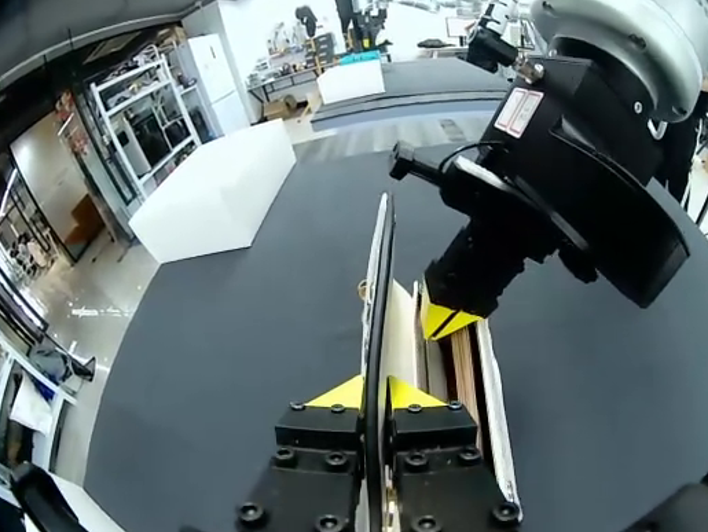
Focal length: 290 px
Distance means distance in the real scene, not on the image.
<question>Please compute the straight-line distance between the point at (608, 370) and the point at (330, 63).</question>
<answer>Roughly 546 centimeters</answer>
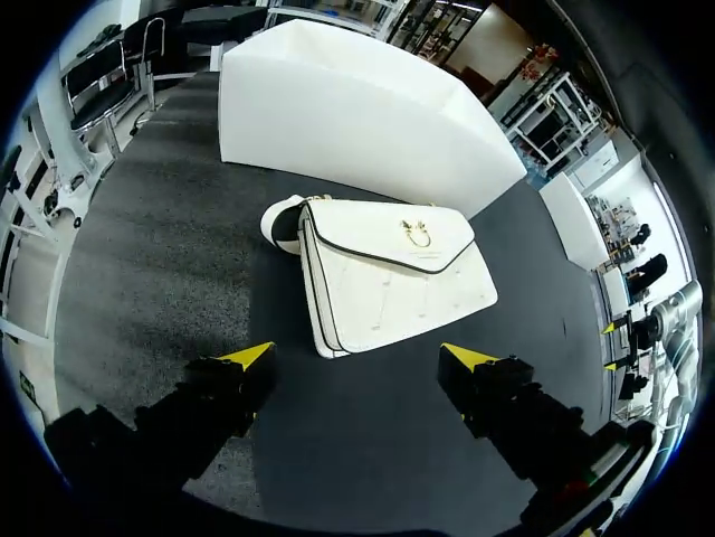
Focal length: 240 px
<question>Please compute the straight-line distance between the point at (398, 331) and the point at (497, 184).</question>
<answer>Roughly 25 centimeters</answer>
